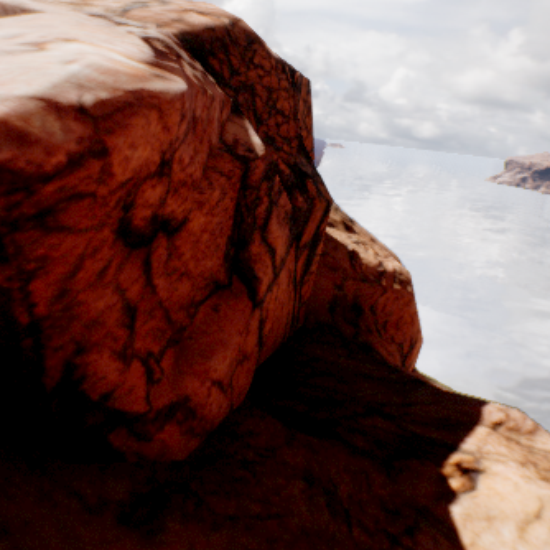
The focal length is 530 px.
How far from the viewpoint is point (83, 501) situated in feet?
23.2

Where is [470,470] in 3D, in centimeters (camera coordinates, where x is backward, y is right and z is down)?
(-956, 321, 312)

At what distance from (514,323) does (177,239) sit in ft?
210

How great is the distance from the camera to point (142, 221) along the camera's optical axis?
711 centimetres

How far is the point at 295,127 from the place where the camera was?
12873mm

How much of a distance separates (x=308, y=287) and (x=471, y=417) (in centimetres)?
574

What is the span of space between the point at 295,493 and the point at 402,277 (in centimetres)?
1368

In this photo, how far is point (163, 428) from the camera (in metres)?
7.99

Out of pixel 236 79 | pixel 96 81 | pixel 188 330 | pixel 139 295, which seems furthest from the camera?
pixel 236 79

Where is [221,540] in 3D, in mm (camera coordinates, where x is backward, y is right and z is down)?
(-7333, -703, 3283)

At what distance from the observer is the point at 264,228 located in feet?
35.1

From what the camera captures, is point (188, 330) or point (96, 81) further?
point (188, 330)

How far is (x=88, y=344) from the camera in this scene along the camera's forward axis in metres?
6.97

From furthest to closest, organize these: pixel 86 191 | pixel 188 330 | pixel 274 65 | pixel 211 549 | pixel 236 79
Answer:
1. pixel 274 65
2. pixel 236 79
3. pixel 188 330
4. pixel 211 549
5. pixel 86 191

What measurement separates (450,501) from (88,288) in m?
6.38

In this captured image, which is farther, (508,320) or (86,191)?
(508,320)

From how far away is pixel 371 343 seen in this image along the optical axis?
58.7 ft

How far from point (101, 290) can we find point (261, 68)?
7.82 meters

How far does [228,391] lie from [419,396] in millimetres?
4449

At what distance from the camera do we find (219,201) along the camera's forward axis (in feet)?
29.9

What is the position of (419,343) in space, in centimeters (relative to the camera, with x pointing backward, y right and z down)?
(-2189, 566, 250)

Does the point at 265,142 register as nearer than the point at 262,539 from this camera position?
No

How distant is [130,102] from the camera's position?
6198 mm
